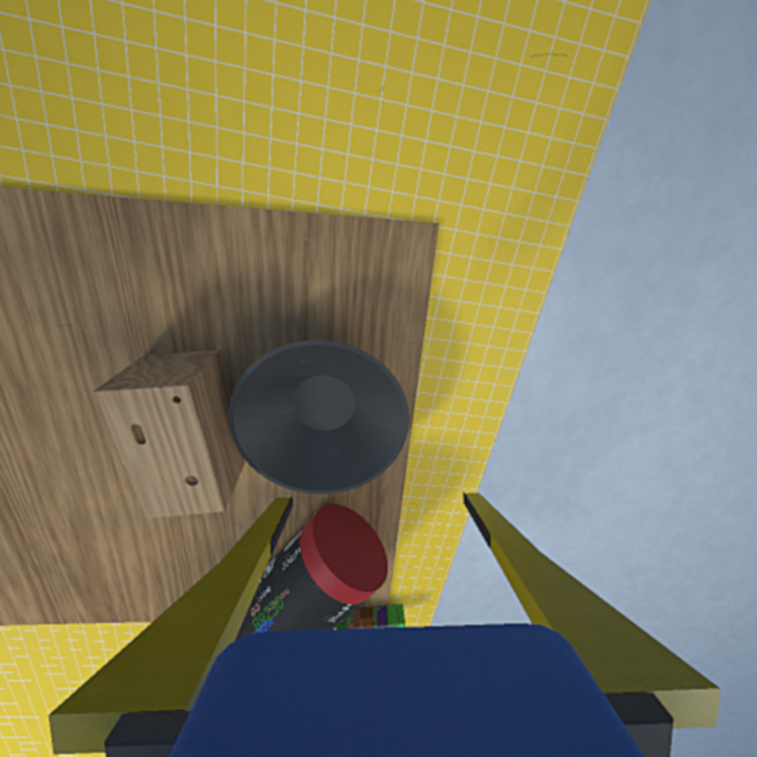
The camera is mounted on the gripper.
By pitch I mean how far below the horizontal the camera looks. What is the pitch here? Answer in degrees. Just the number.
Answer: 65
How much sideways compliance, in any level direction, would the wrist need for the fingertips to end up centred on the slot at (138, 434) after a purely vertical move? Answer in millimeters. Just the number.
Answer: 129
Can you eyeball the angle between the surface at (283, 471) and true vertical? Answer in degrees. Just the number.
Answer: 48
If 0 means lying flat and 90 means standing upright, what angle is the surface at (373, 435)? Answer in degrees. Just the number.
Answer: 41
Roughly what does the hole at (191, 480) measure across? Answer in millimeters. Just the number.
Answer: 8
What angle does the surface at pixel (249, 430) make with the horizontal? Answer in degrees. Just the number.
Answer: 42
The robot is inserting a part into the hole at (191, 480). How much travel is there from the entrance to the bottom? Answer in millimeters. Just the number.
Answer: 3
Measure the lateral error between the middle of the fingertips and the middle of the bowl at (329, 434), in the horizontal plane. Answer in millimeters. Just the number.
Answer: 31
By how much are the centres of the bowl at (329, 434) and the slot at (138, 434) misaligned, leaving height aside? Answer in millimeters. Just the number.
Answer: 97
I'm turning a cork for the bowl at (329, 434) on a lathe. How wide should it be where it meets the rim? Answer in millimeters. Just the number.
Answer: 106
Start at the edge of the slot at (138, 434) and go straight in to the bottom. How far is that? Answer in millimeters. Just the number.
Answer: 4
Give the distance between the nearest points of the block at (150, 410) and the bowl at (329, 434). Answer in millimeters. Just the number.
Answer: 6
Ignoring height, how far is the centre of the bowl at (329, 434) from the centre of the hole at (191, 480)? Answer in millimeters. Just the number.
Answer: 78
